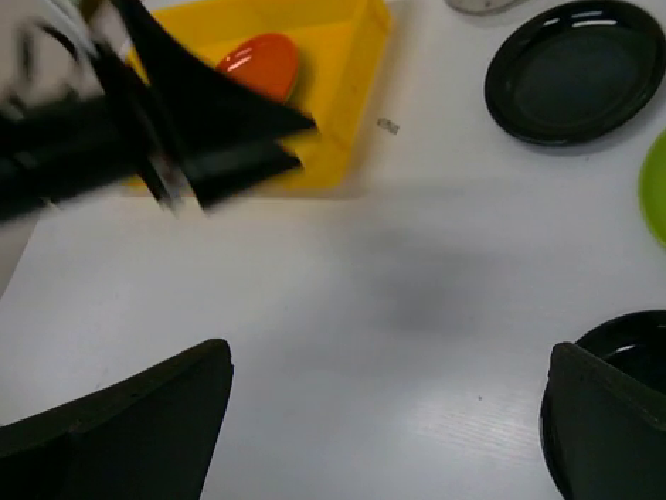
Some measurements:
What's the actual width across the black plate at <581, 68>? I need it in centimetres. Format: JSON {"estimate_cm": 14.8}
How far away from the viewer does the black plate at <581, 68> sit? I need it in centimetres. Format: JSON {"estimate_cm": 47.4}
